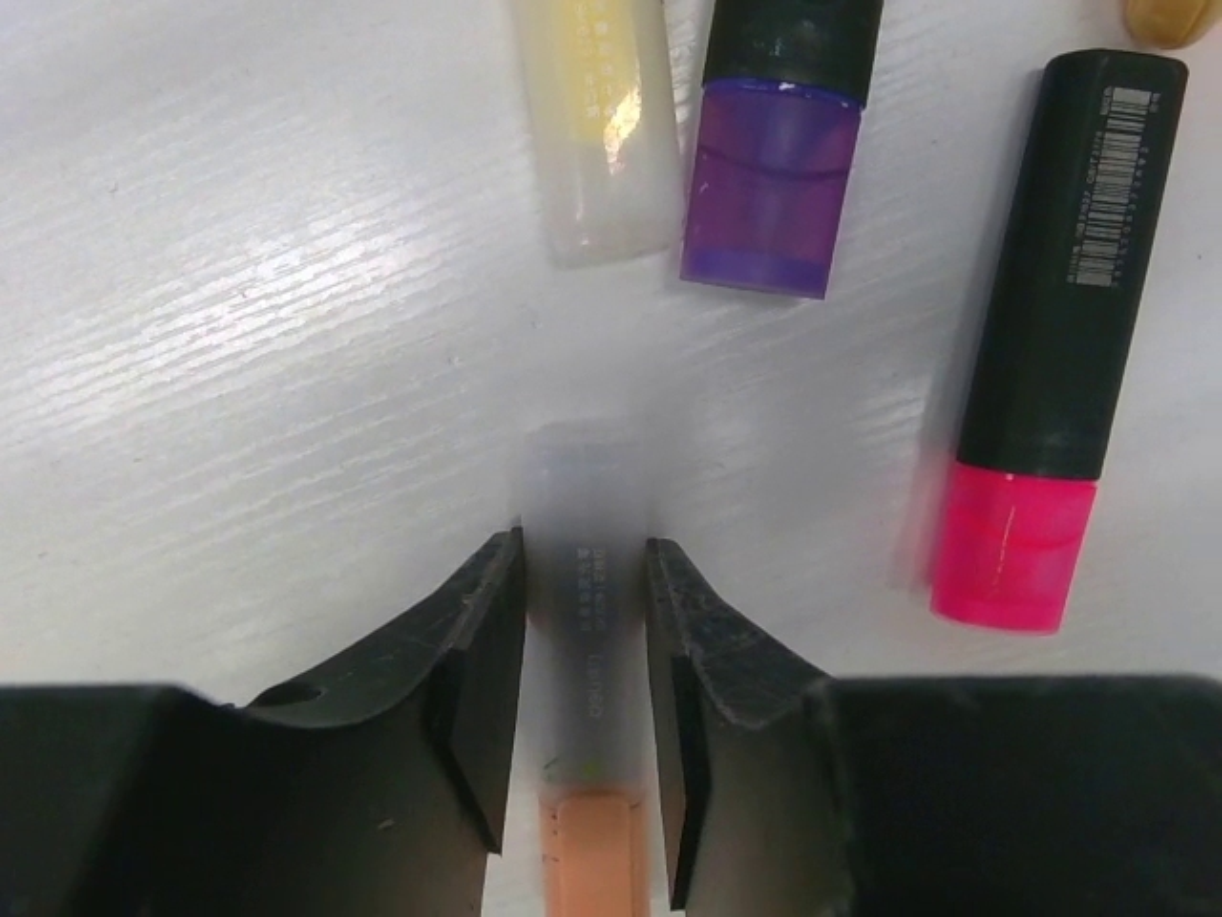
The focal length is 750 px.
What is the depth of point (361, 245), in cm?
13.2
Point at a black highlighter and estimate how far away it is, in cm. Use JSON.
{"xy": [1079, 249], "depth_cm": 12.7}
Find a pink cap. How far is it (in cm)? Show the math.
Pixel: (1012, 545)
Endpoints: (988, 625), (1023, 476)
Apparent size = sqrt((1023 - 988)**2 + (625 - 476)**2) = 153 px
True size ~ 3.0 cm
Distance = focal length * true size / apparent size = 750 * 3.0 / 153 = 14.7 cm
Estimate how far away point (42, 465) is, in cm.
13.8
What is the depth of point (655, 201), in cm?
12.4
